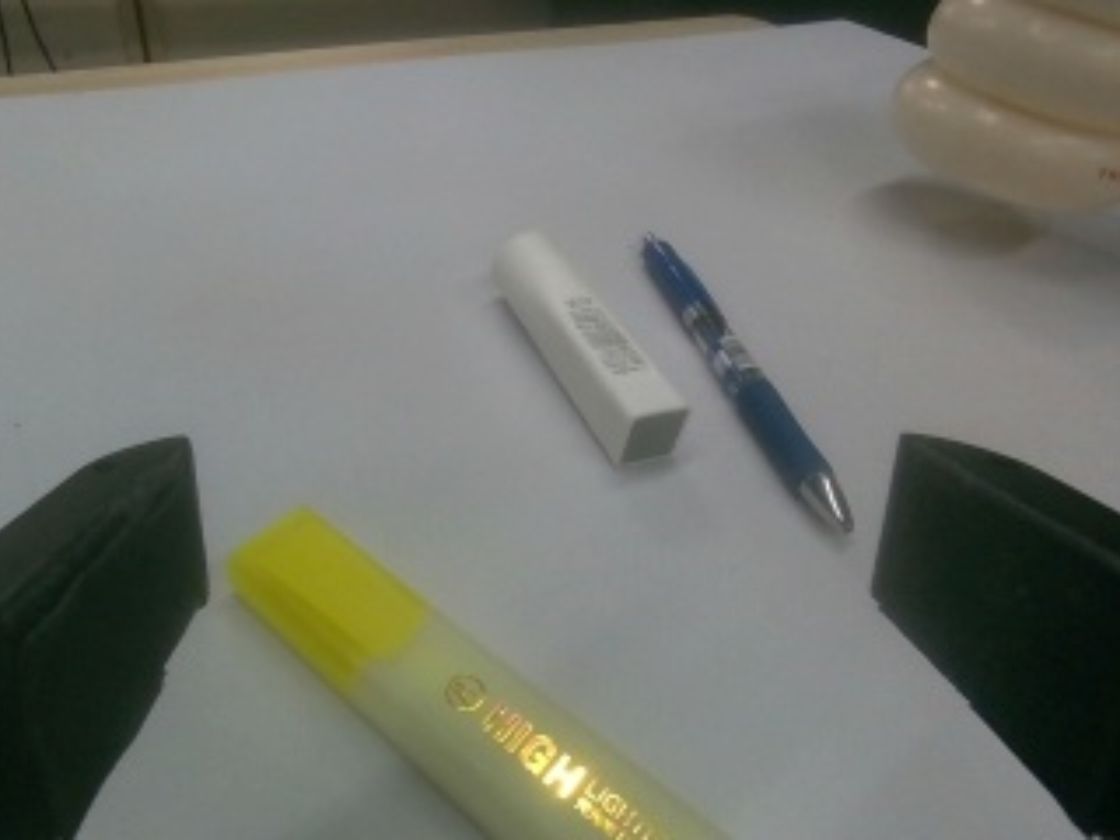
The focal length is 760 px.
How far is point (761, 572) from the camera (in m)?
0.184
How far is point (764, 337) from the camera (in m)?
0.261
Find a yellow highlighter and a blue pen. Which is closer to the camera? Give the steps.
Yellow highlighter: pixel (512, 761), depth ≈ 12.8 cm
Blue pen: pixel (792, 453), depth ≈ 20.4 cm
Compare the depths: 12.8 < 20.4
Answer: yellow highlighter
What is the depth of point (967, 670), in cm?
7.8
